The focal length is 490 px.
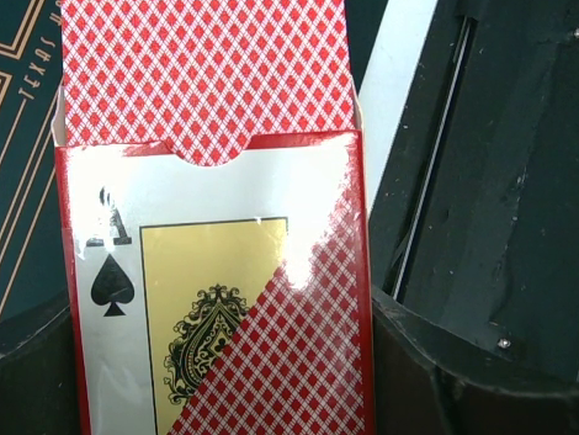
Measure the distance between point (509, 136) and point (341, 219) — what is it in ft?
1.032

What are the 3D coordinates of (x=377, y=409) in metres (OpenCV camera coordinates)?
(0.018, 0.040, 0.102)

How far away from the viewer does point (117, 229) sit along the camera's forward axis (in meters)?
0.097

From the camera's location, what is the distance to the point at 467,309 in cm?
35.1

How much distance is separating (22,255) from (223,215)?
285 mm

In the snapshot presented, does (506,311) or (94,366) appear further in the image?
(506,311)

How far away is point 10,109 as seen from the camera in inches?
13.24

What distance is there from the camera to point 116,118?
98mm

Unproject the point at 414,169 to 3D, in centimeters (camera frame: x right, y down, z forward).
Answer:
(9.1, -3.5, 36.6)

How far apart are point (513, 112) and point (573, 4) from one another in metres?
0.102

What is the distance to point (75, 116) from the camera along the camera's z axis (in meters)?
0.098

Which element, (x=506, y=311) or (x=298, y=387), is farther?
(x=506, y=311)

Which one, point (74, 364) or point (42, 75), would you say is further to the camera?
point (42, 75)

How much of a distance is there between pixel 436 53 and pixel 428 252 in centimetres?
15.1

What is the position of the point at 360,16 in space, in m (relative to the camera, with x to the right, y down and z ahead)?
(0.053, -0.152, 0.373)

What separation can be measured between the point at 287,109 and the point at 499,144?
0.310 metres

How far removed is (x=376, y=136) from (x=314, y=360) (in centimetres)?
28.3

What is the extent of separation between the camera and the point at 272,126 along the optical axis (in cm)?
10.2

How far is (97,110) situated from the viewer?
98mm

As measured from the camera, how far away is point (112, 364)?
9.6 centimetres

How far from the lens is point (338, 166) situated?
0.340 feet
